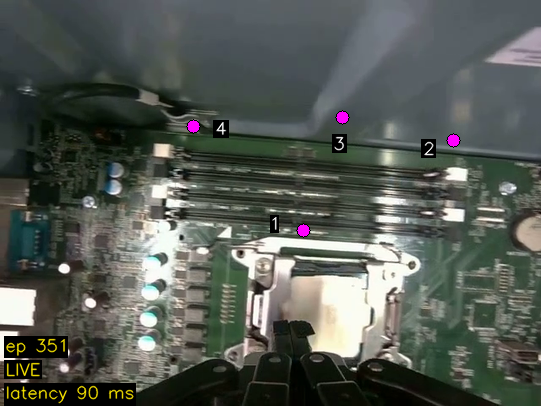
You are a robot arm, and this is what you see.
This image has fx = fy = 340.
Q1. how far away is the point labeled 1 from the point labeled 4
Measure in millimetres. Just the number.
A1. 80

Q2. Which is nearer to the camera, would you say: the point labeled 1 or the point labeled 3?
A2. point labeled 3

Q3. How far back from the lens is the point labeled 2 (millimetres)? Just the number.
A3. 167

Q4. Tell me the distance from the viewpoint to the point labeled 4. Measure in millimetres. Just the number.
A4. 176

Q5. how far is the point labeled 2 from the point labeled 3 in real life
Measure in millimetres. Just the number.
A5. 66

